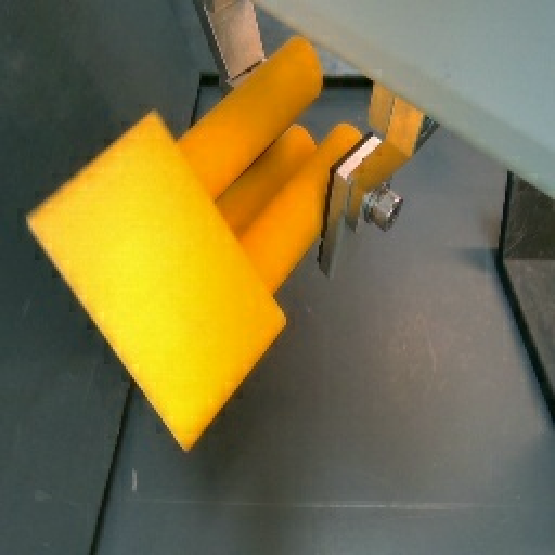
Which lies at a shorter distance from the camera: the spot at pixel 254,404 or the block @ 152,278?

the block @ 152,278

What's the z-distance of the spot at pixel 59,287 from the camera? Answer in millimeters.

about 149mm

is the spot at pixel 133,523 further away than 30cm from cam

no

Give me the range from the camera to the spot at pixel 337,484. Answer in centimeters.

about 15cm

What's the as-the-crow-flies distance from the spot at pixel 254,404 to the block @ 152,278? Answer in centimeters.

about 10cm

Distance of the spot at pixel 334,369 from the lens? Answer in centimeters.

about 18cm

